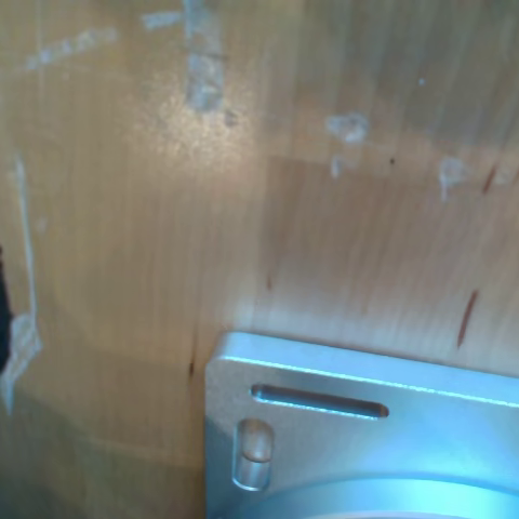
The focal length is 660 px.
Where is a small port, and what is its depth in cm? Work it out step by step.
Pixel: (265, 394)
Edge pixels: (250, 391), (388, 413)
Apparent size = sqrt((388 - 250)^2 + (413 - 391)^2) = 140 px
Actual size: about 3.3 cm
Distance from the camera = focal length * actual size / apparent size = 660 * 3.3 / 140 = 15.6 cm
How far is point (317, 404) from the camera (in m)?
0.155
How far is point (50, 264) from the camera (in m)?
0.144
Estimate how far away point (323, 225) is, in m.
0.132
